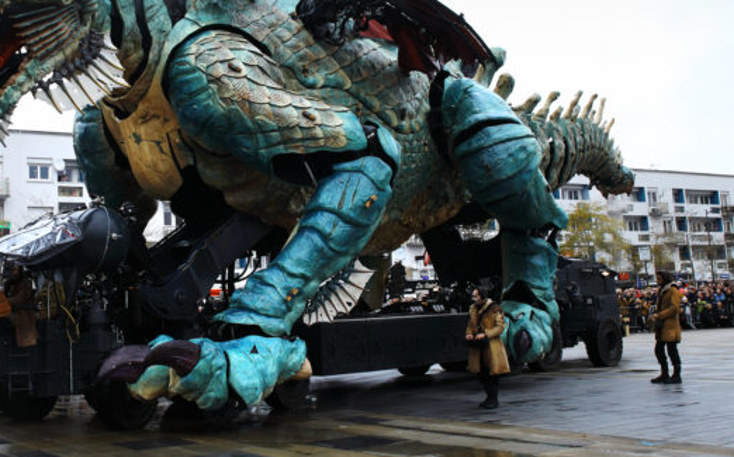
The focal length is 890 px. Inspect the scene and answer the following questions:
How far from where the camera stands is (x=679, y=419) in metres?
8.29

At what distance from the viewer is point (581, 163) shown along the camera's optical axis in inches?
543

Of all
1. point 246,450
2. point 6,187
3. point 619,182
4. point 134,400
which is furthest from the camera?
point 6,187

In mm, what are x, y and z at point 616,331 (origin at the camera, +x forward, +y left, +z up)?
(15214, -3937, -1623)

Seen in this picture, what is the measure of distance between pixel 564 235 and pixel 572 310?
4080 cm

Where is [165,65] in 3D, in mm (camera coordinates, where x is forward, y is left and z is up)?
(8383, 1941, 1578)

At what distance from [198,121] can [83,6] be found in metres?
1.49

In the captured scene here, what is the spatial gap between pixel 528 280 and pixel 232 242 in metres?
3.90

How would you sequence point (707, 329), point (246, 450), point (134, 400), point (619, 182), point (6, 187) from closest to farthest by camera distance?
point (246, 450), point (134, 400), point (619, 182), point (707, 329), point (6, 187)

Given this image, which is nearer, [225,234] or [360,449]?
[360,449]

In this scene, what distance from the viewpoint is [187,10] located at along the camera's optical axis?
28.1 feet

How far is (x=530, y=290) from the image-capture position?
11175 mm

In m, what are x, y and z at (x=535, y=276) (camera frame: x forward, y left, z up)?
(11.17, -1.97, -0.56)

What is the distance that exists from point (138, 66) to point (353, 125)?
2169mm

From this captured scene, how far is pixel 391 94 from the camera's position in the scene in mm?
9825

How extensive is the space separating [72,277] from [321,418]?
2.88 metres

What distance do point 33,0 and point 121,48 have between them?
114cm

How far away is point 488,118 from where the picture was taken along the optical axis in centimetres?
1024

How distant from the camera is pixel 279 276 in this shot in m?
8.01

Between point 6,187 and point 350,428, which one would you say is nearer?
point 350,428

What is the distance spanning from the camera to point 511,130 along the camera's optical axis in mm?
10346

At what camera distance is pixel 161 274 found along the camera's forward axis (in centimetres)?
927

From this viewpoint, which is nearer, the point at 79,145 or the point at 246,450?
the point at 246,450
